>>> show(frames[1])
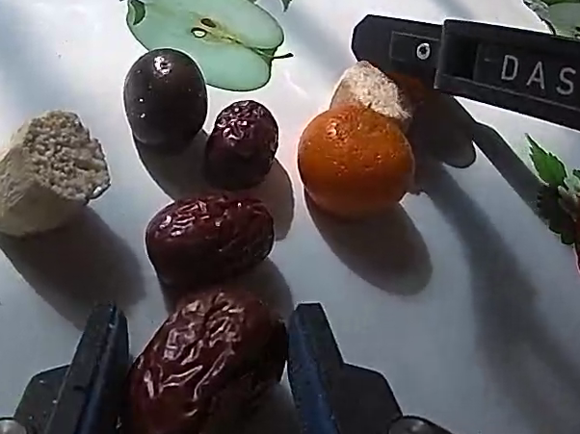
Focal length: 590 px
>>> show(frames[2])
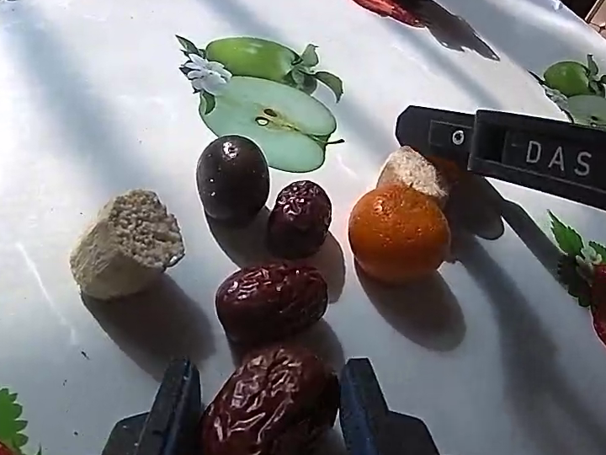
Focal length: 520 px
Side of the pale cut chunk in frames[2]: left.
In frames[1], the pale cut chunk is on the left.
